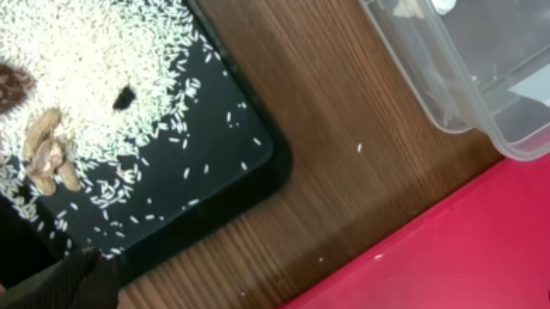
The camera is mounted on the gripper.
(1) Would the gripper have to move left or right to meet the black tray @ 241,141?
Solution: left
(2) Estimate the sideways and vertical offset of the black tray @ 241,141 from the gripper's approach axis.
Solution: left by 6.4 centimetres; down by 8.4 centimetres
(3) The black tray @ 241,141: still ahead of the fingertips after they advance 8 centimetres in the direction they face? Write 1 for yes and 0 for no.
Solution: 1
